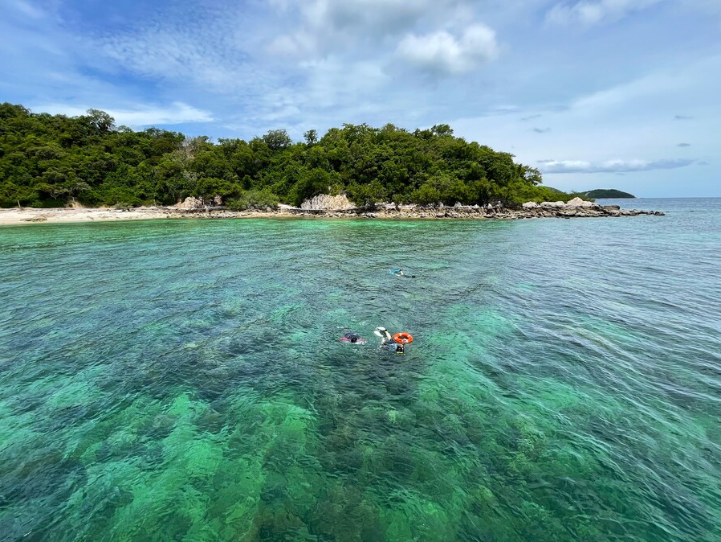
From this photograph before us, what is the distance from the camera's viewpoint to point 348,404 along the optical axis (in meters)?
8.43

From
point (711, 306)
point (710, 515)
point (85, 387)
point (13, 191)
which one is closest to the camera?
point (710, 515)

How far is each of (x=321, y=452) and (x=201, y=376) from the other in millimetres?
4964

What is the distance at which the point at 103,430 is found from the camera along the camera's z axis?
739cm

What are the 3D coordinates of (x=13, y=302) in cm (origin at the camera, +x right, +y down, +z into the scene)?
(-1764, 165, 1616)

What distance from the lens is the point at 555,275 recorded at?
2236cm

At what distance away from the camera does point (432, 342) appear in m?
12.2

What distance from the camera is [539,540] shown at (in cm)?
505

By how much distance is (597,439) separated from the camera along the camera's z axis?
734 centimetres

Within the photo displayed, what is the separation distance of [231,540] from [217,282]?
1723 cm

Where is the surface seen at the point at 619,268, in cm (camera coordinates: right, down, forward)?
(1943, -14, 2457)

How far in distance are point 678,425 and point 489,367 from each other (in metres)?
4.41

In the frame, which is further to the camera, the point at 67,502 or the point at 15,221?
the point at 15,221

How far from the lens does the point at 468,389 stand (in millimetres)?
9168

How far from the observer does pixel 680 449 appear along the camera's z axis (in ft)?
23.1

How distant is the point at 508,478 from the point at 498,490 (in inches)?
15.9

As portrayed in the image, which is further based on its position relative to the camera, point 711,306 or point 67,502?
point 711,306

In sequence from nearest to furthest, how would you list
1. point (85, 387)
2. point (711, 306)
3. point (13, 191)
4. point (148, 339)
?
point (85, 387), point (148, 339), point (711, 306), point (13, 191)

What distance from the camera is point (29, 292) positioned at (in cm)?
1794

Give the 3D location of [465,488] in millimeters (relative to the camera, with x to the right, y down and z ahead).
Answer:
(1978, 4114, 5975)

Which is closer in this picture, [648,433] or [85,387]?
[648,433]

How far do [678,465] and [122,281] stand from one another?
2580 cm

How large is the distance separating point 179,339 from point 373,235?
35013 millimetres
